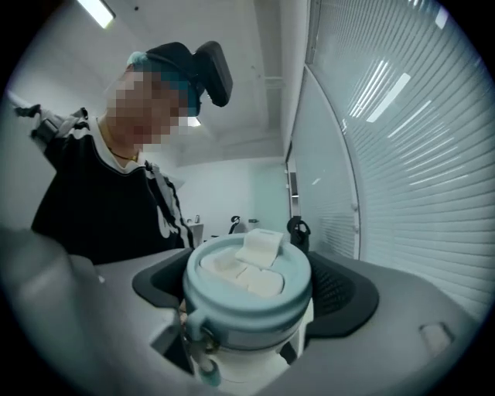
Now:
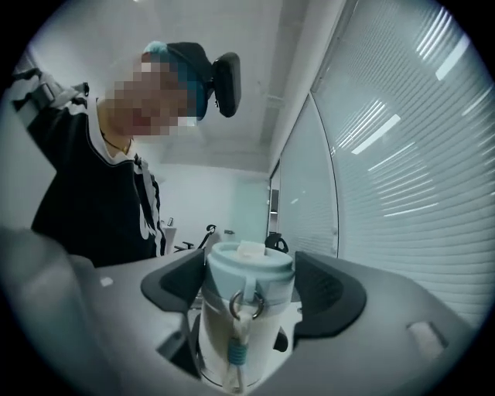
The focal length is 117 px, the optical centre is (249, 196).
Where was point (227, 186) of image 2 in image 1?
[244, 176]
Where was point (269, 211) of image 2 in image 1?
[290, 195]
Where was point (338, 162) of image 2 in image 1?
[351, 134]
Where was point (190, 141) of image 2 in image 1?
[200, 141]
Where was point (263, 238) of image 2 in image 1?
[286, 223]
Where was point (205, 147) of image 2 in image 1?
[216, 143]
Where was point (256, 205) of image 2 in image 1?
[276, 190]
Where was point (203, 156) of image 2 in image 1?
[215, 152]
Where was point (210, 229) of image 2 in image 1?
[235, 220]
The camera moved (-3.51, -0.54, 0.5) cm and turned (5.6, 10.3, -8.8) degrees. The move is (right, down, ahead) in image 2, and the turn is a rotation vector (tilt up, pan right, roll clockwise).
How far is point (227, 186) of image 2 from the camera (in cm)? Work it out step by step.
Match in image 1: (244, 176)
Lens distortion: small
Corrected for the turn = (244, 176) rotated by (-5.6, -10.3, 8.8) degrees = (225, 185)
Disparity in x = 225 - 227 = -2 px, too small to triangulate
Depth ≈ 266.9 cm
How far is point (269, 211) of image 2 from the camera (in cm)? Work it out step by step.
Match in image 1: (290, 195)
Lens distortion: small
Corrected for the turn = (290, 195) rotated by (-5.6, -10.3, 8.8) degrees = (267, 211)
Disparity in x = 267 - 269 = -2 px, too small to triangulate
Depth ≈ 249.4 cm
